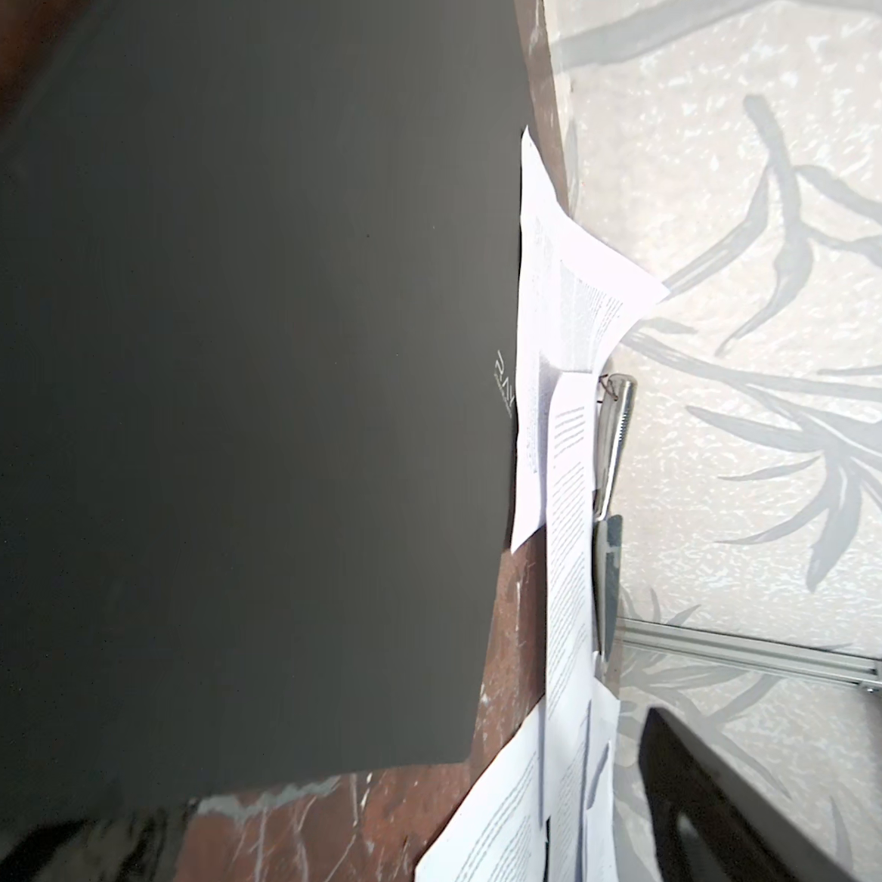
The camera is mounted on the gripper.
Q1. Right or left: which way to slide the gripper toward the files @ 560,311?
A1. To line up with the files @ 560,311, the gripper must shift right.

Q2. Moving forward 200 millimeters along where it's aimed, does the hand stay short of the files @ 560,311? (Y/N)
A2. Y

